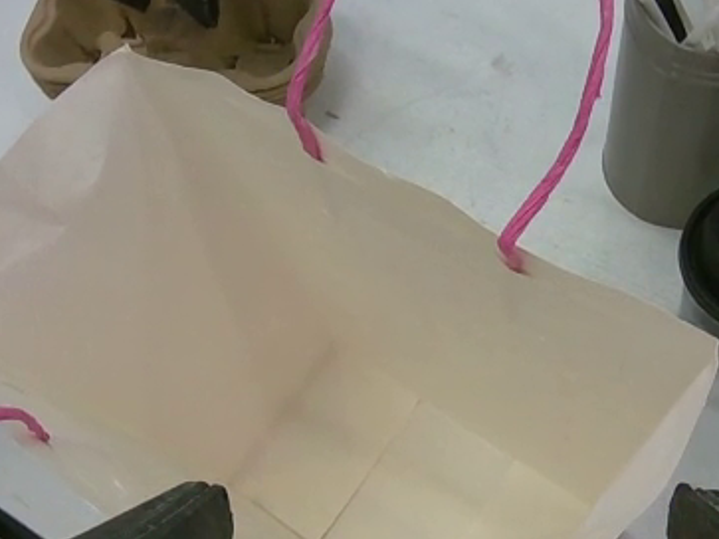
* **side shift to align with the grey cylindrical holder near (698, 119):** 5.3 inches to the right.
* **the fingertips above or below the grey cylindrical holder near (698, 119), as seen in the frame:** Below.
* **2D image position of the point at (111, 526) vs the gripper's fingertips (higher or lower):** Lower.
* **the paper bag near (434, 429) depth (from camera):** 18.7 inches.
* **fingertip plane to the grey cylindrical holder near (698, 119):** 11.1 inches.
